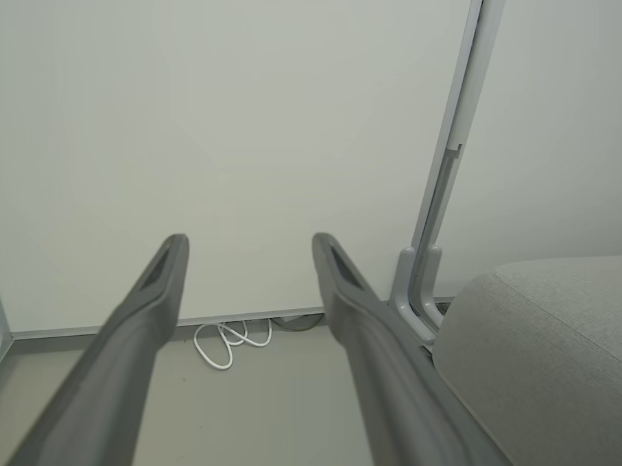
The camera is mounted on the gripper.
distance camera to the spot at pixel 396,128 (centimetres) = 74.3
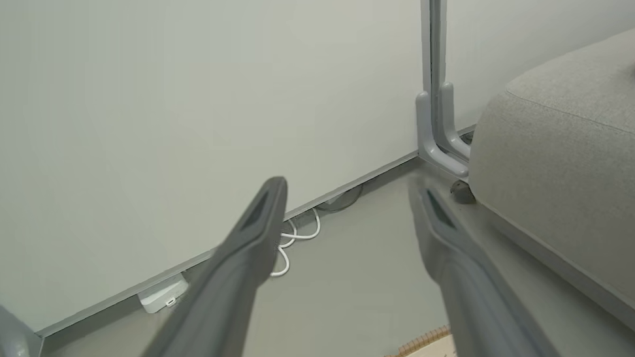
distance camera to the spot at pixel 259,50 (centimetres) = 57.2
